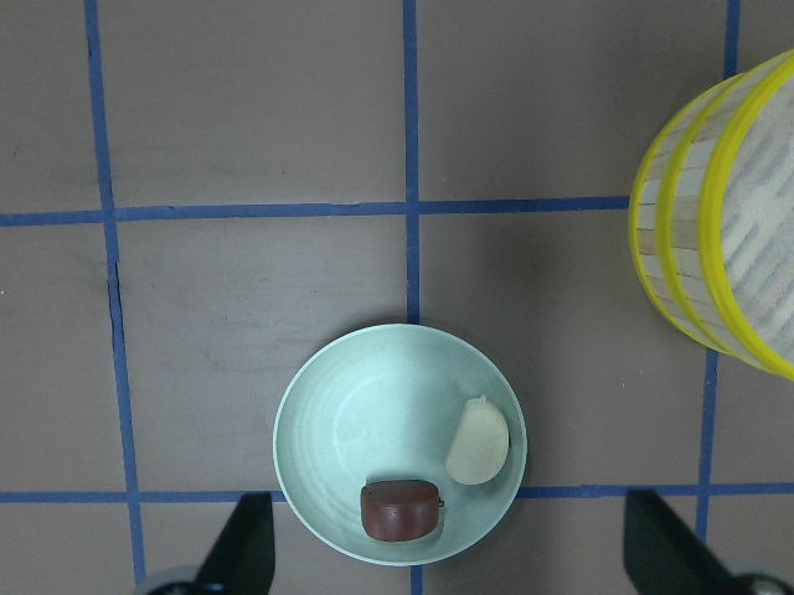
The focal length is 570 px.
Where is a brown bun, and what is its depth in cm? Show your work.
Pixel: (400, 511)
Opposite edges: (361, 511), (439, 511)
Size in the image = 439 - 361 = 78 px
Real size ≈ 6.2 cm
Depth = focal length * real size / size in the image = 570 * 6.2 / 78 = 45.3 cm
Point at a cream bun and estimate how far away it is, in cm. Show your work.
Pixel: (478, 443)
Opposite edges: (467, 484), (494, 406)
Size in the image = sqrt((494 - 467)^2 + (484 - 406)^2) = 83 px
Real size ≈ 6.4 cm
Depth = focal length * real size / size in the image = 570 * 6.4 / 83 = 44.0 cm
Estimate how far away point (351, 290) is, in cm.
46.0
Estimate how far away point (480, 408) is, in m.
0.438
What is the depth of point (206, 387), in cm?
47.3
